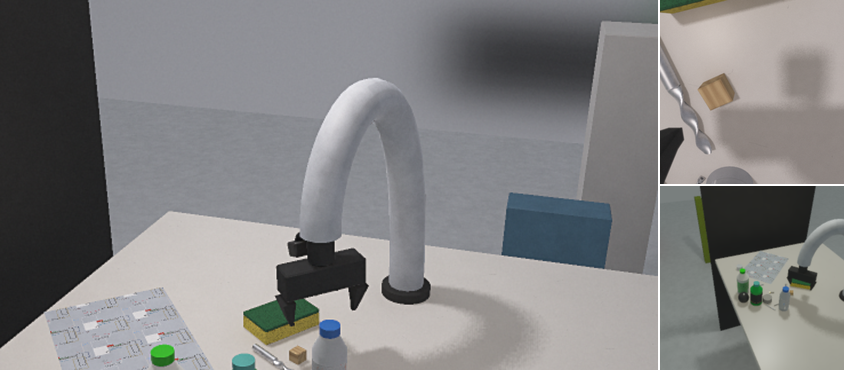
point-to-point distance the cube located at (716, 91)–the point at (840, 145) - 136 mm
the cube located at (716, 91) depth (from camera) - 141 mm
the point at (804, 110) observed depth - 169 mm
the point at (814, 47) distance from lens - 148 mm
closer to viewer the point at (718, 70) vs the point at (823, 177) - the point at (718, 70)
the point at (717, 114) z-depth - 170 mm
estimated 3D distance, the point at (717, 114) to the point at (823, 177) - 136 mm
